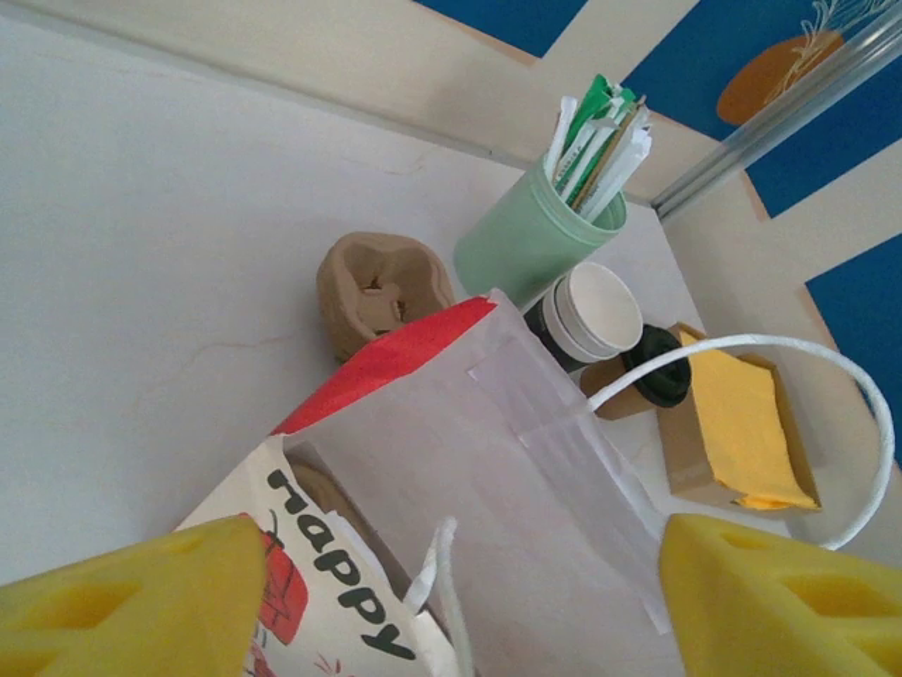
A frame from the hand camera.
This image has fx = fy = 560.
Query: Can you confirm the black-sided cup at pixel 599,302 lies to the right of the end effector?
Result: Yep.
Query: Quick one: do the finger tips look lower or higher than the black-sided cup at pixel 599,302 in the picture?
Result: Lower.
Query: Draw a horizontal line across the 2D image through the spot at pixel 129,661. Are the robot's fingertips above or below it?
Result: Above.
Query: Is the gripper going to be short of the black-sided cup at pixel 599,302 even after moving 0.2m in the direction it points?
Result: Yep.
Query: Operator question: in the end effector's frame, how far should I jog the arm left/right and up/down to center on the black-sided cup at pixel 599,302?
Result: Right 0.126m, then down 0.112m.
